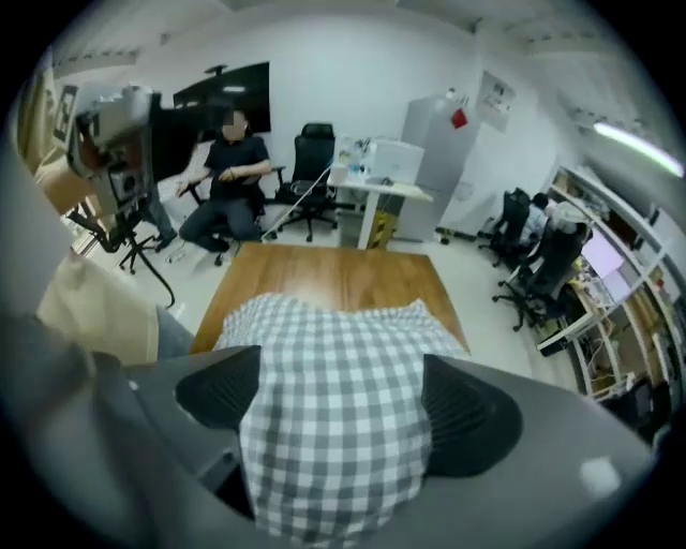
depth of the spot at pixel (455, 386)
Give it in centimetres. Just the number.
5.4
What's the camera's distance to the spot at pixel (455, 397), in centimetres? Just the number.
5.2
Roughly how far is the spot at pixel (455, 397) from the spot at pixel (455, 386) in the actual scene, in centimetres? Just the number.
0.6
